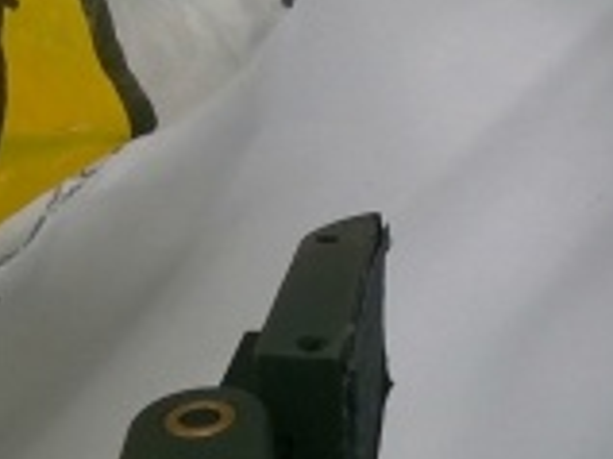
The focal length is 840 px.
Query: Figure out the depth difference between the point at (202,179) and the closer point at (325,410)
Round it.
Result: approx. 15cm
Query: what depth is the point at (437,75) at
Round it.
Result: approx. 26cm
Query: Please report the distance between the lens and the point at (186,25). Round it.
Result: approx. 23cm
